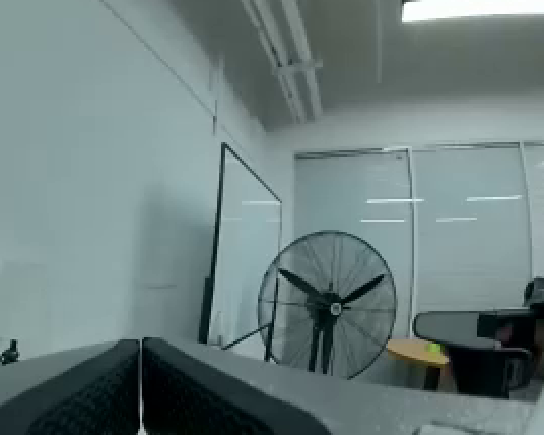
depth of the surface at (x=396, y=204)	2.97 metres
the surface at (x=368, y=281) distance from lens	1.75 metres
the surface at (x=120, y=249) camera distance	1.08 metres
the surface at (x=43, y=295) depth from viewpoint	0.59 metres
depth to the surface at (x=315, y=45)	3.34 metres
